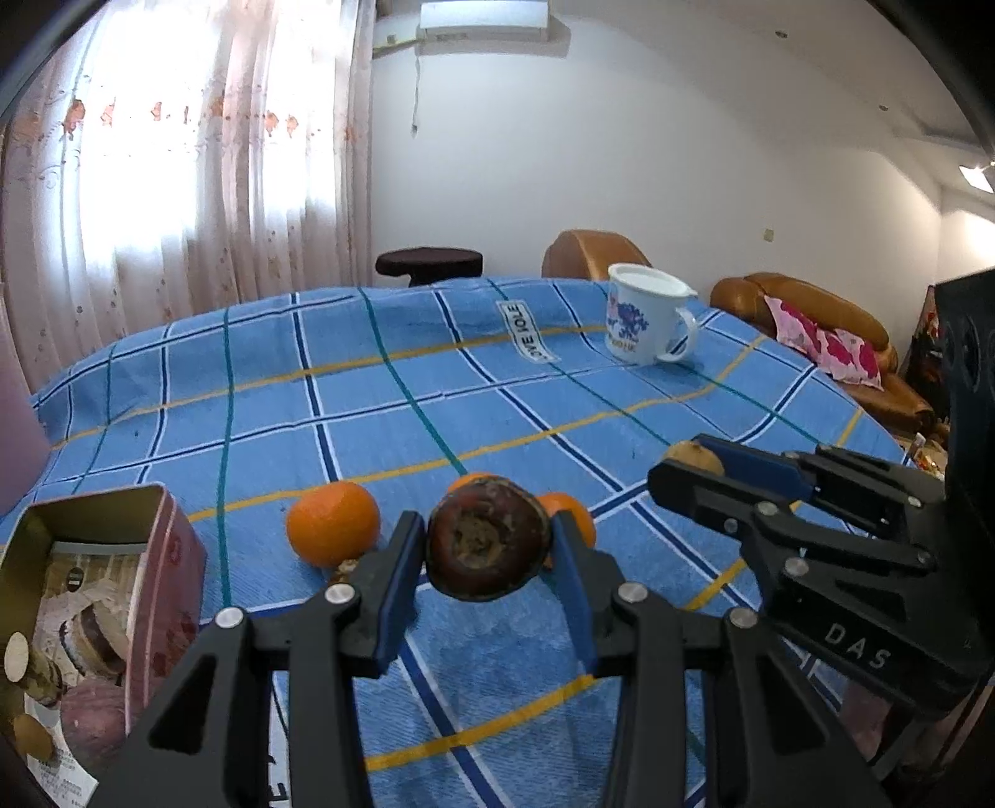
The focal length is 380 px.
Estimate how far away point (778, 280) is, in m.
1.932
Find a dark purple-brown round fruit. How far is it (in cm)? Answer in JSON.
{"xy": [489, 528], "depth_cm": 10.9}
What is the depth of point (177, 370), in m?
0.280
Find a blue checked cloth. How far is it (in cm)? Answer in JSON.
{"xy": [250, 405], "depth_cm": 28.1}
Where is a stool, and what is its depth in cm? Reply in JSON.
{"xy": [430, 265], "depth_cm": 183.5}
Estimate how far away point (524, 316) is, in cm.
41.0
